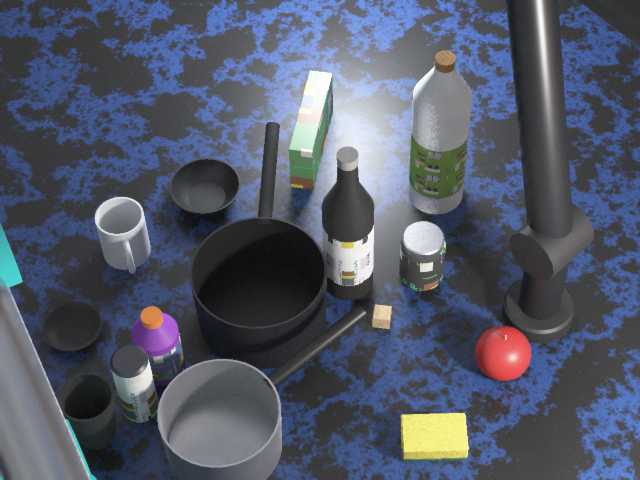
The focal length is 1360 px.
Operator: For this image, determine the depth of the pot seen at 260,281. No need to be exact.
Robot: 2.1 m
Operator: Depth-wise, which is further back, point 403,124 or the bottle seen at 348,231?
Robot: Point 403,124
Operator: Estimate the distance from the camera to the bowl seen at 72,326. No need to be exact.
Robot: 2.1 m
Operator: Please compare point 499,170 and the can seen at 134,383 and say which is nearer to the camera.
Robot: The can seen at 134,383
Operator: Tell me how far into the scene point 71,147 sits, measured from the camera. No need to be exact.
Robot: 2.3 m
